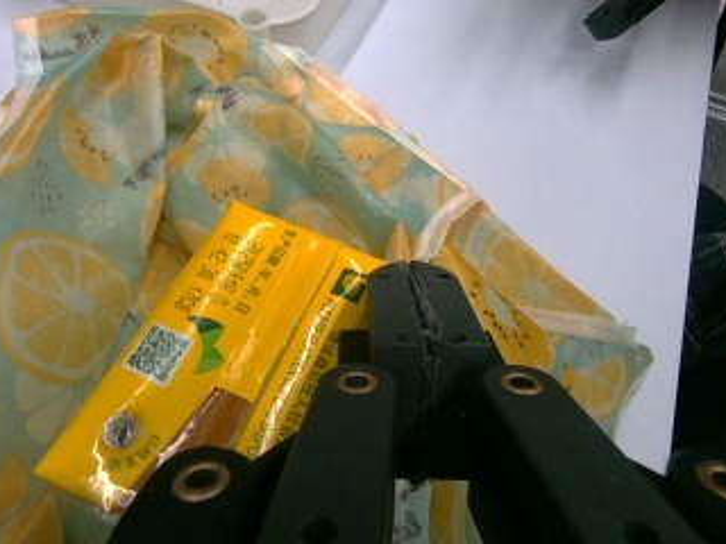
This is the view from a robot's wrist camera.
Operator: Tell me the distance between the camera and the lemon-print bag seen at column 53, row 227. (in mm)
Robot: 154
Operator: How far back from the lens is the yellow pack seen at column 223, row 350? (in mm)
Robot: 112
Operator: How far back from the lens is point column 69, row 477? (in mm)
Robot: 78
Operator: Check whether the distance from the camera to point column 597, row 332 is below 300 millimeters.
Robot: yes
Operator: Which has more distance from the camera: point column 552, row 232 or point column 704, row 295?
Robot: point column 704, row 295
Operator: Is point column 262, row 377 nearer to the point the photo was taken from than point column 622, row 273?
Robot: yes
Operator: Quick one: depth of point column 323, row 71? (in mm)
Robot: 214
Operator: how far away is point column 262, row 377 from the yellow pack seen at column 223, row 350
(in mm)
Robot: 13
